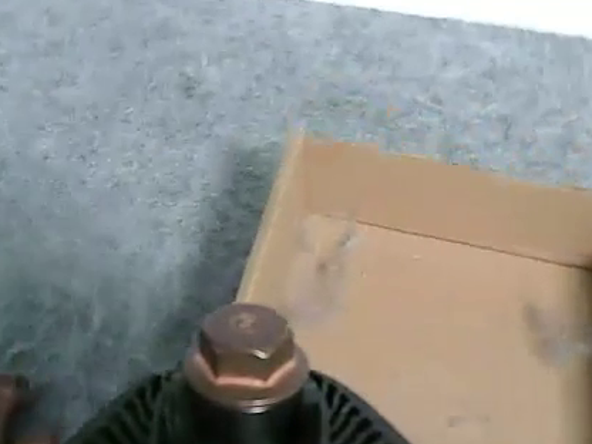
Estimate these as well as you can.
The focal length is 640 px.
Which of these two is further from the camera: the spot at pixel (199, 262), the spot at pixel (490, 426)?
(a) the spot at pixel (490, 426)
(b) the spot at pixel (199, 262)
b
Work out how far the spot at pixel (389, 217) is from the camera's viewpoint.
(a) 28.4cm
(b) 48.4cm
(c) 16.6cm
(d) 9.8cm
a
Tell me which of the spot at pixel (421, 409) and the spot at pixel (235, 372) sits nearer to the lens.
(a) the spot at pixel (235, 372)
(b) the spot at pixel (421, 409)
a
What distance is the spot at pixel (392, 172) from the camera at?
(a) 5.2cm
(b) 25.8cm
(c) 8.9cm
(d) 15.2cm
b
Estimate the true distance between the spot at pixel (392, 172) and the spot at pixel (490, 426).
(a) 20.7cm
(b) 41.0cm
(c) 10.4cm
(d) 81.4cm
c
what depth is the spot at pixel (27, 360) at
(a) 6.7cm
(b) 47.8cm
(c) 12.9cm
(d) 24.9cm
d
